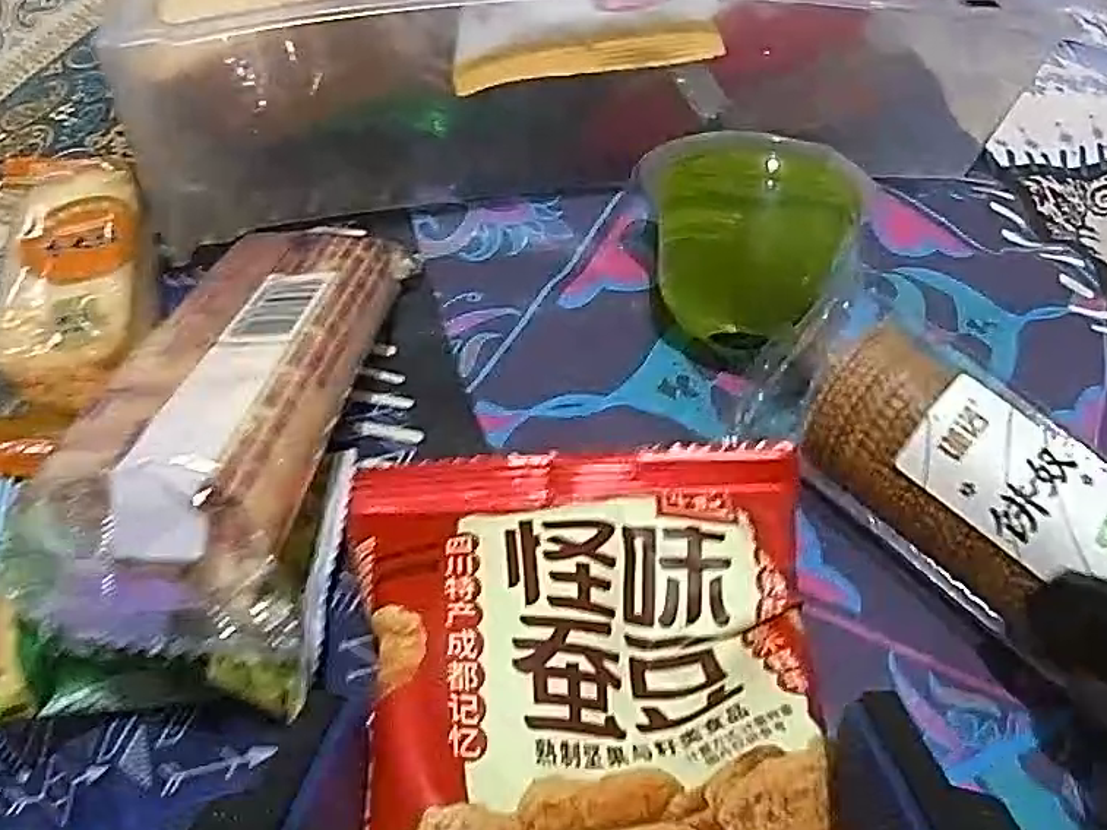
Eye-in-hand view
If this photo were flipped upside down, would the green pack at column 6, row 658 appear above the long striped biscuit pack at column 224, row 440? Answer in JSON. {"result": "yes"}
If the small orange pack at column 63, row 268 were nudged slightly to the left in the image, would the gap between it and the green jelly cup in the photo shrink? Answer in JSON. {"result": "no"}
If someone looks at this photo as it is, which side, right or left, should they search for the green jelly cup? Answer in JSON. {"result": "right"}
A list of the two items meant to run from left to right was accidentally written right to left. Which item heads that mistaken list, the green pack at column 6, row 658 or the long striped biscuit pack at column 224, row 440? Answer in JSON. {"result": "the long striped biscuit pack"}
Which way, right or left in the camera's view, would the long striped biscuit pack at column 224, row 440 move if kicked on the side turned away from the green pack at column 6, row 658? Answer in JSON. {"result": "left"}
